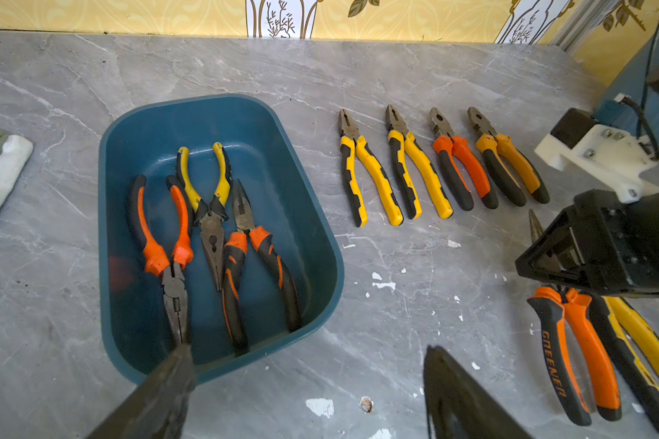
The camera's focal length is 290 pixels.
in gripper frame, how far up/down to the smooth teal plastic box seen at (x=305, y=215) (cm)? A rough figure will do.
5 down
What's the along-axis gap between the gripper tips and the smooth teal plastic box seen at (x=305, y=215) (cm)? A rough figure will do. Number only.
17
